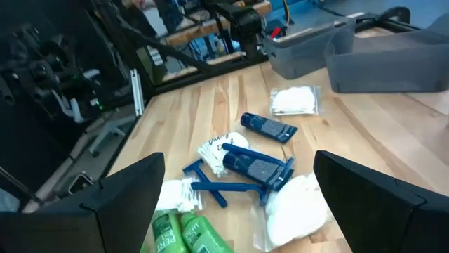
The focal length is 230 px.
Do you agree or disagree: the gripper isn't to the right of the white packet at (293, 101) in the wrist camera image.
a. disagree
b. agree
b.
If I poke the white packet at (293, 101) on its left side, will it slide toward the centre of the photo?
a. no
b. yes
a.
